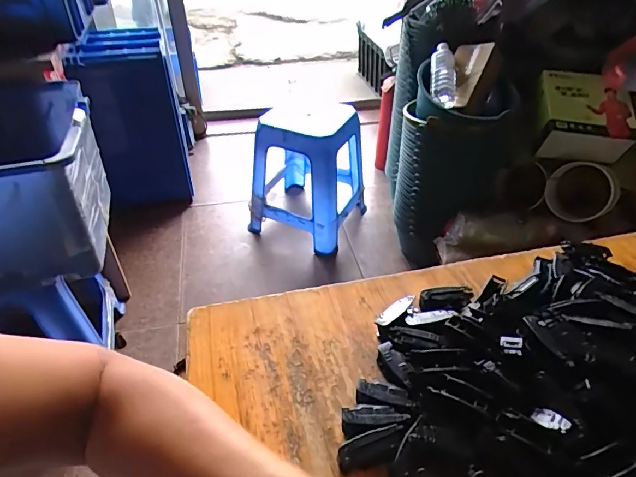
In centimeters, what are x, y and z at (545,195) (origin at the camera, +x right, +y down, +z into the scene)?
(70.5, -13.3, 133.3)

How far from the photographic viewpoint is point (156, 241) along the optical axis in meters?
1.493

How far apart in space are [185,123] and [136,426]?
70.68 inches

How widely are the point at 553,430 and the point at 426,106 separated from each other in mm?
1099

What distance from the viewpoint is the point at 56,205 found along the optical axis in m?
0.709

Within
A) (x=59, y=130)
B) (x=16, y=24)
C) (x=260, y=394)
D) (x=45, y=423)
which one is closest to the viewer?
(x=45, y=423)

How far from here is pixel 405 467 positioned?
0.915 ft

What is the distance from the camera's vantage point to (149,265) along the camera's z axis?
1.446 metres

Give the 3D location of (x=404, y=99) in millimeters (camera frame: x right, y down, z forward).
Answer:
(304, -490, 1512)

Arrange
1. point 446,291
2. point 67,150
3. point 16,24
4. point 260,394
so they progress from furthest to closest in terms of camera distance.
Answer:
point 16,24 > point 67,150 > point 446,291 > point 260,394

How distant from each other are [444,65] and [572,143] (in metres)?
0.429

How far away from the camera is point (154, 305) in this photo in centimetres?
138.0

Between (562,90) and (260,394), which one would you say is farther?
(562,90)

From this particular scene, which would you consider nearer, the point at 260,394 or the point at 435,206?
the point at 260,394

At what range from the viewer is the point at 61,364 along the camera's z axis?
274 millimetres

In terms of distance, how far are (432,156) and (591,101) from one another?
47.6 cm

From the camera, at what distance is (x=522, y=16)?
132.2 cm

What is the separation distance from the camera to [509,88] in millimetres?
1172

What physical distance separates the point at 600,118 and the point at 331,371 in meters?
1.230

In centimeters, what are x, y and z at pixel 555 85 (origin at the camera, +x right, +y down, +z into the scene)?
(70.2, -45.3, 126.9)

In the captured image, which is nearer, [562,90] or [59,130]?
[59,130]

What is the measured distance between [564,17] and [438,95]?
0.506 metres

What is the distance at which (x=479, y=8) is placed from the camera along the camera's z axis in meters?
1.296
